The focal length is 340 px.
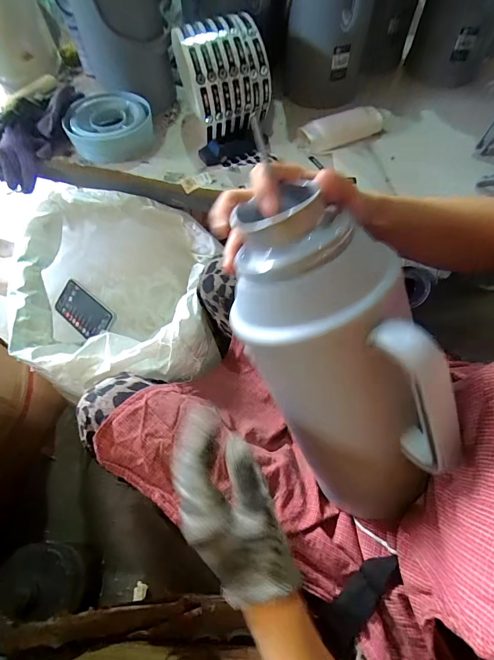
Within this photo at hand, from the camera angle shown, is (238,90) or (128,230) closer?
(238,90)

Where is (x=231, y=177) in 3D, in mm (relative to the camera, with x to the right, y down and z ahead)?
(-27, -266, 588)

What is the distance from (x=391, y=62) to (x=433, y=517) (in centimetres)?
95.9

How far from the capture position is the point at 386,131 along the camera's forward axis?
0.650 meters

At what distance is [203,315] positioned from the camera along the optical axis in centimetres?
59.3

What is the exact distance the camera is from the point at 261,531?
0.249 metres

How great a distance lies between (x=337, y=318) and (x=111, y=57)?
2.407 ft

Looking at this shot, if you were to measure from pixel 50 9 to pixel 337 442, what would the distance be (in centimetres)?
98.2

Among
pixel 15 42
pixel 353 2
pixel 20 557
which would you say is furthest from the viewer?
pixel 15 42

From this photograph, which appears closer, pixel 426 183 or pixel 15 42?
pixel 426 183

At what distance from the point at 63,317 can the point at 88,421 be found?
0.326 m

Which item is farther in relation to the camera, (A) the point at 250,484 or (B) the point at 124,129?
(B) the point at 124,129

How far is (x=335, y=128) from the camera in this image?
0.616m

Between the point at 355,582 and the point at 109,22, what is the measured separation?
1.061 m

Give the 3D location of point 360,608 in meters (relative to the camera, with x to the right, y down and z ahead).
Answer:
(0.116, 0.286, 0.345)

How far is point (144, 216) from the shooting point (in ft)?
2.081

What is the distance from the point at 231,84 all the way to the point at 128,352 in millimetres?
472

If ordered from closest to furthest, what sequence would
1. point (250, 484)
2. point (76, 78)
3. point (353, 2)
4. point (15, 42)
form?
point (250, 484) < point (353, 2) < point (15, 42) < point (76, 78)

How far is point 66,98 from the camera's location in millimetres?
602

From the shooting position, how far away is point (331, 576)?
376mm

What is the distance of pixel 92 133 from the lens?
0.597m

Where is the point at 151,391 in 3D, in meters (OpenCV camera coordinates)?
(-0.125, 0.080, 0.439)

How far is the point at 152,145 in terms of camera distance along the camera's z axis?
2.077ft
